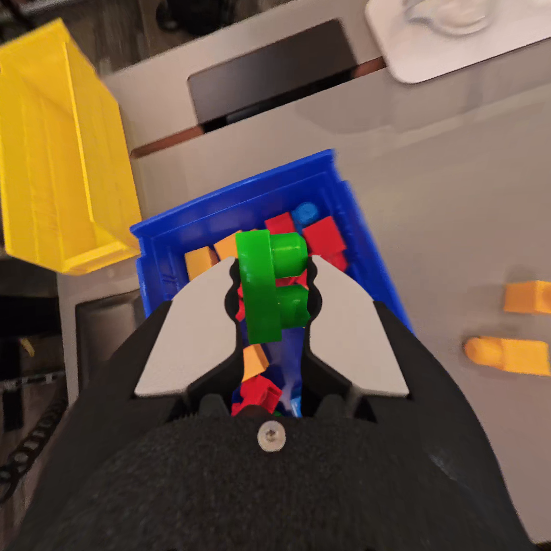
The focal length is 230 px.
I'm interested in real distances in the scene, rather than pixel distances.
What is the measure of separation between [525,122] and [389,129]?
0.533ft

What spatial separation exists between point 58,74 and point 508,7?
0.634 m

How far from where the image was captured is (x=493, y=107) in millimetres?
301

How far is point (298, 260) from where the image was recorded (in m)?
0.128

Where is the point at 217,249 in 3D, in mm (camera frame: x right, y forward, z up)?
(-72, 287, 32)

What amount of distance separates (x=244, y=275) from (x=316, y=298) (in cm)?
4.6

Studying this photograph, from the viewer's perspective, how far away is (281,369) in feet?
0.938

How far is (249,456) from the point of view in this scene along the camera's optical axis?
0.046 meters

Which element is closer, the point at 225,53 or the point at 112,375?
the point at 112,375

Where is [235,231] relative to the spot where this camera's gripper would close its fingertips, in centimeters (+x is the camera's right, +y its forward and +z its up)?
(-4.9, 15.0, 4.6)

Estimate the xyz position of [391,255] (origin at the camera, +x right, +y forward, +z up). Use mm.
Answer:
(146, 292, 26)

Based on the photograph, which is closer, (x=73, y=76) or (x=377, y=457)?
(x=377, y=457)

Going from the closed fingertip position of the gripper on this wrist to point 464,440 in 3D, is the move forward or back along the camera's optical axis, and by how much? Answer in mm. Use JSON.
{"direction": "back", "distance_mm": 91}

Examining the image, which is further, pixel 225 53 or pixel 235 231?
pixel 225 53

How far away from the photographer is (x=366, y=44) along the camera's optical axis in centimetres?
34.2

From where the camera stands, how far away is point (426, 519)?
0.127ft

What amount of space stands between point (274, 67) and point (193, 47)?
0.151 m

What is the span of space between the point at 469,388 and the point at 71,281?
1.780 feet

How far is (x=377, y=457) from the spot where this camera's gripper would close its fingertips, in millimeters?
110

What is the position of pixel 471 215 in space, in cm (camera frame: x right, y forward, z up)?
(24.2, 28.5, 7.4)

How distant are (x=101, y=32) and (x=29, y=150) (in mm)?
1905

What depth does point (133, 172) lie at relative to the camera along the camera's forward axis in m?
0.365

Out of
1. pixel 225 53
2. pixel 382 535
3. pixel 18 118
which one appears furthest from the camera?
pixel 225 53

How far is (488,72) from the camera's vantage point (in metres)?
0.310

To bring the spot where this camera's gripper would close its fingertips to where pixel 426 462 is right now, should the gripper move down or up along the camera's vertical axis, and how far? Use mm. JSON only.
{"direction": "down", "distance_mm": 46}

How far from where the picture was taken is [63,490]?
0.147 ft

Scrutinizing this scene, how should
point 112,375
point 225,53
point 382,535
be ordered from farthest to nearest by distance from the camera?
point 225,53
point 112,375
point 382,535
